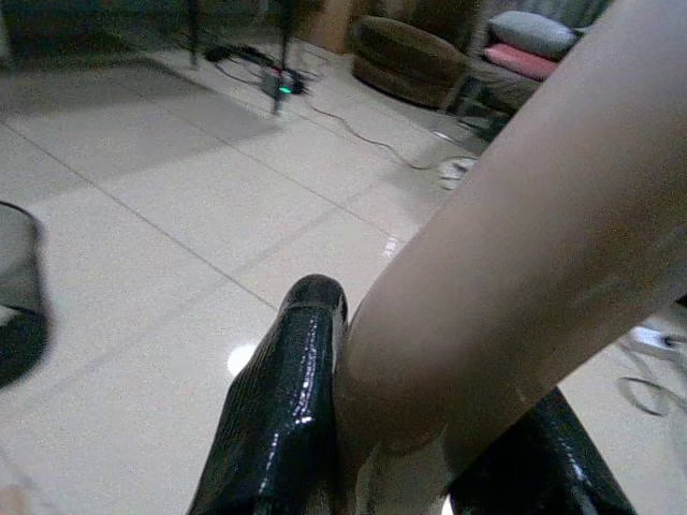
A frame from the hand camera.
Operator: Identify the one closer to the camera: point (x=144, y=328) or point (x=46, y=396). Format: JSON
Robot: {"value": "point (x=46, y=396)"}
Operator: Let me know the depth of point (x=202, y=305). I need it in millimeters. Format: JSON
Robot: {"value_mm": 967}
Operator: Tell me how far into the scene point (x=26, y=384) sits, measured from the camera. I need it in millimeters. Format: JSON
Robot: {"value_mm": 755}
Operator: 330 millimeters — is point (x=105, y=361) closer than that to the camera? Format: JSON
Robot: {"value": false}
